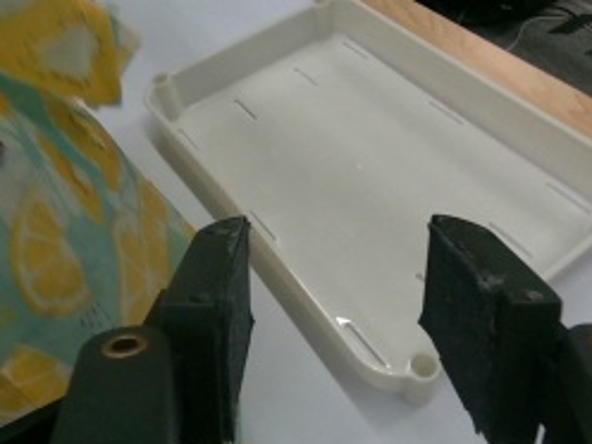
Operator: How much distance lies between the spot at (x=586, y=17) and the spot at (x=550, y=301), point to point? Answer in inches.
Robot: 71.7 inches
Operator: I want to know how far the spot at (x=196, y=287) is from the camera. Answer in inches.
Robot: 3.1 inches
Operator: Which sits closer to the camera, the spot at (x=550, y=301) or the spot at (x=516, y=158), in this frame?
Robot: The spot at (x=550, y=301)
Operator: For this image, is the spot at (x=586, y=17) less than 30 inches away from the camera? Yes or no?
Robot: No
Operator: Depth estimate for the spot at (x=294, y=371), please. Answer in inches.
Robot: 11.6 inches
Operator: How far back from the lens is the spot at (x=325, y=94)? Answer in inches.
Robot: 17.5 inches
